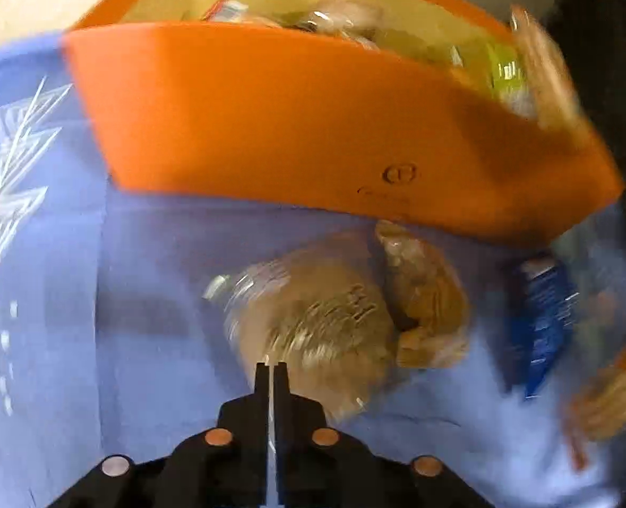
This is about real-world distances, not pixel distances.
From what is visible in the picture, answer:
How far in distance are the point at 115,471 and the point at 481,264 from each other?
0.25 meters

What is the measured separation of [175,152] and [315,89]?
0.270 feet

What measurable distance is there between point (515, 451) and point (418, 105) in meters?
0.23

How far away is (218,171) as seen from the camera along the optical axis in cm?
17.6

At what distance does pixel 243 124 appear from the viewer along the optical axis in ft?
0.48

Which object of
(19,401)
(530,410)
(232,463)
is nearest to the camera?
(232,463)

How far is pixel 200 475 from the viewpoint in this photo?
0.05m

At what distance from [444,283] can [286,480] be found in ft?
0.47

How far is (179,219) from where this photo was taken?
183mm

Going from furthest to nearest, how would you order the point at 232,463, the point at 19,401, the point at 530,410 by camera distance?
the point at 530,410
the point at 19,401
the point at 232,463

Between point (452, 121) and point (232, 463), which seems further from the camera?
point (452, 121)

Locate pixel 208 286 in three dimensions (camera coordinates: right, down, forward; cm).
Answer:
(-5.6, 1.7, 16.9)

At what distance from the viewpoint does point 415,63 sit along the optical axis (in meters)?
0.11

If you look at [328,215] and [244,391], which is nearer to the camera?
[244,391]

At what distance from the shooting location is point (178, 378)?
142 millimetres

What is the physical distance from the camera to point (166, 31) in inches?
3.74

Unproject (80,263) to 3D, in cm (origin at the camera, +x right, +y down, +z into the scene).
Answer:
(-13.3, 0.2, 15.5)

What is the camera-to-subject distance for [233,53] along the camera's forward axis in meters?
0.11

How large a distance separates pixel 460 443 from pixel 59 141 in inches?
14.11

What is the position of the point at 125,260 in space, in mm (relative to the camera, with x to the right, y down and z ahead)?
(-105, 1, 163)

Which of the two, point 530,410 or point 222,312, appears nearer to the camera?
point 222,312

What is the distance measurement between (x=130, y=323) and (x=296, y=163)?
12.3 cm

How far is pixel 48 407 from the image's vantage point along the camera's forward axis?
0.11 meters
